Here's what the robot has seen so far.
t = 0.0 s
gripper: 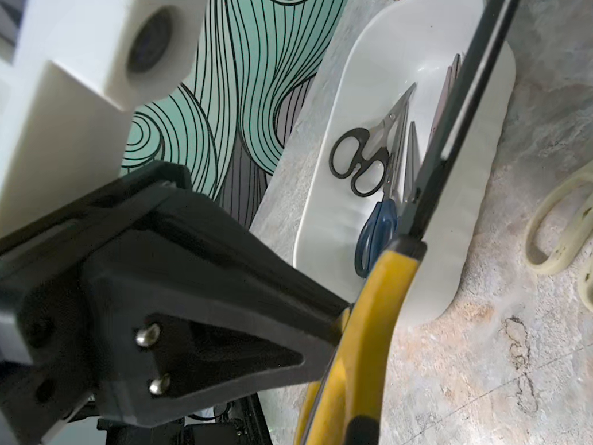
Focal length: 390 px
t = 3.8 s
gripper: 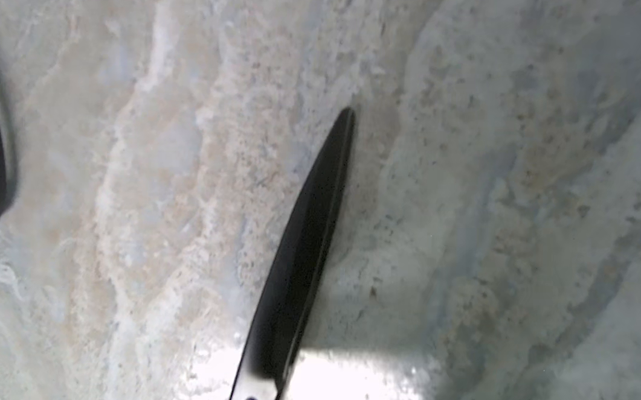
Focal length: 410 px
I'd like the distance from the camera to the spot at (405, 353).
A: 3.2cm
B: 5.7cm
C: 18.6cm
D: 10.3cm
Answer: D
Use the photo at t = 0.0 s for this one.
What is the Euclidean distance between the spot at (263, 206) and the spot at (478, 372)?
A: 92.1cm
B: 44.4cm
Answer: B
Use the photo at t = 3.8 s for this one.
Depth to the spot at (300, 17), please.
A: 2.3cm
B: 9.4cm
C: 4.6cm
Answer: B
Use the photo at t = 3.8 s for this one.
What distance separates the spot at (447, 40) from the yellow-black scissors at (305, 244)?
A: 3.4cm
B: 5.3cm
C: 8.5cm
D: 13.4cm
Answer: B
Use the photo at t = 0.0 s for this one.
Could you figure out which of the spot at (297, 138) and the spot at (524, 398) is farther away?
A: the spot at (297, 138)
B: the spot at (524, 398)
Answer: A
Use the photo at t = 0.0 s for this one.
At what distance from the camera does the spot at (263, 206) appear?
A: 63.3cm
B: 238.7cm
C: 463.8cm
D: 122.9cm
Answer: A
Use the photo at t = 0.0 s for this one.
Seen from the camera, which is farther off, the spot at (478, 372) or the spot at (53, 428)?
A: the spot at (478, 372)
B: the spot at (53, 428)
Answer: A
